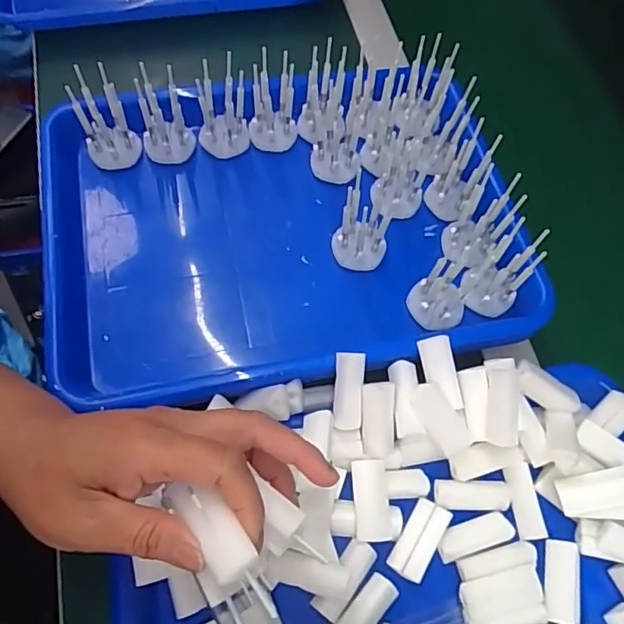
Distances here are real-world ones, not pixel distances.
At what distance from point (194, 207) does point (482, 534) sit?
0.306 meters

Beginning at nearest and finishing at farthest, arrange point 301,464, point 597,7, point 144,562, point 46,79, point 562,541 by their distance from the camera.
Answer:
point 301,464 → point 144,562 → point 562,541 → point 46,79 → point 597,7

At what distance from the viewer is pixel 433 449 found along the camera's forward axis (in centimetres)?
34.6

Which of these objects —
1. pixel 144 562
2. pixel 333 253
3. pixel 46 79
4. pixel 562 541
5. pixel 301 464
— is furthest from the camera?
pixel 46 79

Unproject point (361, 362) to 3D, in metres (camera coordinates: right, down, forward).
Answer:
(0.030, 0.031, 0.327)

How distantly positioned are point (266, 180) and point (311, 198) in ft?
0.134

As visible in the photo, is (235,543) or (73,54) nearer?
(235,543)

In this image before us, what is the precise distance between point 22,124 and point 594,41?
3.507ft

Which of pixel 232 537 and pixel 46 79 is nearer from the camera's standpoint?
pixel 232 537

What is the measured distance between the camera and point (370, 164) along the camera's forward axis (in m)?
0.421

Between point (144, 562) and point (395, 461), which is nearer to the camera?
point (144, 562)

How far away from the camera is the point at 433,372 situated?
327 mm

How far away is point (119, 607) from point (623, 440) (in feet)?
1.034

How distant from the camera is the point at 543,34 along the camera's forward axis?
1078 mm

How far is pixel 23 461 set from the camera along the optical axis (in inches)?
9.05

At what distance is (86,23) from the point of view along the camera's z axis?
1.608 feet

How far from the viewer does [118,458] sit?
0.721 ft

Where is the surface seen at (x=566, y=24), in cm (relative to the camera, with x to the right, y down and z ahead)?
(50.3, -56.8, 106.3)

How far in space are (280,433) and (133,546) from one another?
76 mm

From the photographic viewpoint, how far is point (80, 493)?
0.221 metres

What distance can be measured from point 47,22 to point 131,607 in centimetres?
47.5

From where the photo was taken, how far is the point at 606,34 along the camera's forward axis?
1.070 m

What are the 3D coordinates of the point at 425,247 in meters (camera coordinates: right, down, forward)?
(0.086, -0.049, 0.408)
